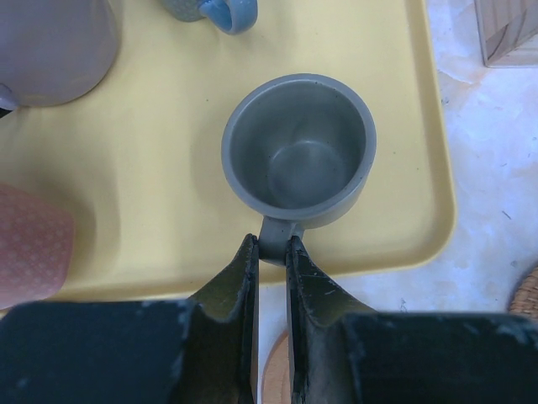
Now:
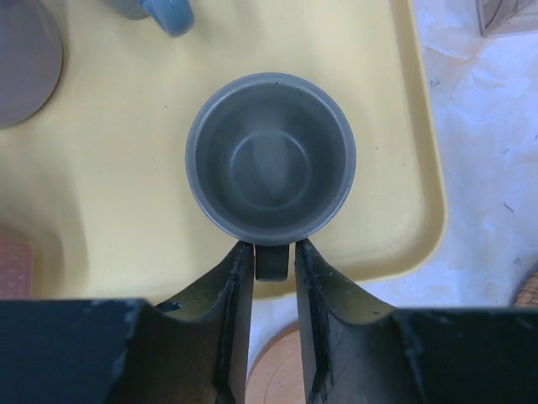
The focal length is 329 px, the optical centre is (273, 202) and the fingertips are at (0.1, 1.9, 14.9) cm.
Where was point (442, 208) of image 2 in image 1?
[452, 209]
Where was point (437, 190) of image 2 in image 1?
[447, 193]
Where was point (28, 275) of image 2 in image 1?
[69, 250]
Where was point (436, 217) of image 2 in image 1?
[446, 218]
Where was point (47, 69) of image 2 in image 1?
[105, 55]
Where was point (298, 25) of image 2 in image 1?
[330, 41]
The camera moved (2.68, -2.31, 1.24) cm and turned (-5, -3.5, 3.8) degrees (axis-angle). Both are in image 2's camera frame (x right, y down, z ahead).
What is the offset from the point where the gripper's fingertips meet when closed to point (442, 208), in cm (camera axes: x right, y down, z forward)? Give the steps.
Match in image 1: (452, 209)
Lens distortion: small
With the camera's turn undone = (452, 209) rotated by (5, 3.5, -3.8) degrees = (479, 167)
Shift in y = 167 - 208 = -41 px
Pixels from centre = 167 - 202 = -35 px
Depth = (focal length · move down - pixels from centre · move ahead) / shift = (329 · (-2.31) - (-35) · 1.24) / (-41) = (-759.99 - (-43.4)) / (-41) = -716.59 / (-41) = 17.5 cm
Right of the camera = (x - centre x) · depth / focal length = (442 - 273) · 17.5 / 329 = 9.0 cm
Down from the camera = (y - centre y) · depth / focal length = (208 - 202) · 17.5 / 329 = 0.3 cm
From the fingertips = (right, down, depth) - fingertips = (9.0, 0.3, 17.5) - (0.1, 1.9, 14.9) = (8.9, -1.6, 2.6) cm
Would closing now pinch that exact spot? no
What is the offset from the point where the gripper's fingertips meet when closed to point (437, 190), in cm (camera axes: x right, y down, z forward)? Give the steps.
Match in image 1: (447, 193)
Lens distortion: small
With the camera's turn undone = (447, 193) rotated by (5, 3.5, -3.8) degrees = (473, 151)
Shift in y = 151 - 190 = -39 px
Pixels from centre = 151 - 202 = -51 px
Depth = (focal length · move down - pixels from centre · move ahead) / shift = (329 · (-2.31) - (-51) · 1.24) / (-39) = (-759.99 - (-63.24)) / (-39) = -696.75 / (-39) = 17.9 cm
Right of the camera = (x - centre x) · depth / focal length = (437 - 273) · 17.9 / 329 = 8.9 cm
Down from the camera = (y - centre y) · depth / focal length = (190 - 202) · 17.9 / 329 = -0.7 cm
From the fingertips = (right, down, depth) - fingertips = (8.9, -0.7, 17.9) - (0.1, 1.9, 14.9) = (8.8, -2.6, 3.0) cm
Would closing now pinch that exact spot? no
